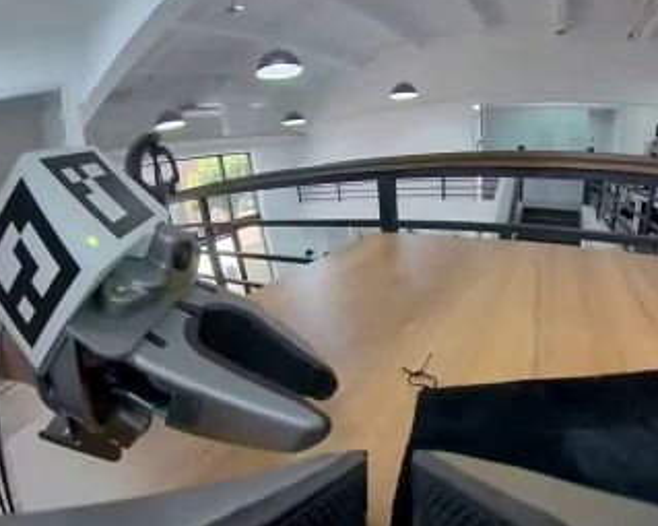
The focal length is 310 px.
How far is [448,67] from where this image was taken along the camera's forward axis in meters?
5.27

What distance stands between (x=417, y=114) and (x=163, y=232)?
22.815 ft

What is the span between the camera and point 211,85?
566.3cm

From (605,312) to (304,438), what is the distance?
0.48 metres

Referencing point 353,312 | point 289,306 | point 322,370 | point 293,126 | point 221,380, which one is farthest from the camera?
point 293,126

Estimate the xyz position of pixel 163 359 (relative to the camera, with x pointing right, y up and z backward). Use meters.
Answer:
(-0.073, -0.040, -0.129)

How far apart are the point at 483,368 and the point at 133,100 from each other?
664.8 centimetres

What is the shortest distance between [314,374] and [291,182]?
4.091 ft

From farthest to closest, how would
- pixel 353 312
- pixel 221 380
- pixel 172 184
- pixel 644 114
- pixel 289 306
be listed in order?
pixel 644 114 > pixel 172 184 > pixel 289 306 > pixel 353 312 > pixel 221 380

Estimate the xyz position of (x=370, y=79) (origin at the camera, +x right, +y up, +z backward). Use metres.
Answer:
(0.734, 3.889, -6.123)

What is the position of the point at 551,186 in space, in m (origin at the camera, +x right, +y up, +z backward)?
(4.530, 1.727, -5.368)

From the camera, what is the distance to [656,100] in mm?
3341

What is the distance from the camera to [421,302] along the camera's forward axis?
47.8 centimetres

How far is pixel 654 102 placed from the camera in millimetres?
3385

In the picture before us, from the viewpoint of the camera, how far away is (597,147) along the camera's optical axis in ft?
14.83

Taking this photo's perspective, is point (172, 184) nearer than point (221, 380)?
No

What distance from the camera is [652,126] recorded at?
352.0 centimetres

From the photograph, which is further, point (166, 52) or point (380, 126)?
point (380, 126)

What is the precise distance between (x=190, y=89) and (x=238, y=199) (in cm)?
254.3

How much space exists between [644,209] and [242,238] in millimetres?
7229

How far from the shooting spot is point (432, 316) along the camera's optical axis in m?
0.43

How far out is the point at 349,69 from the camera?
20.391 ft

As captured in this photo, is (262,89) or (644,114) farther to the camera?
(262,89)
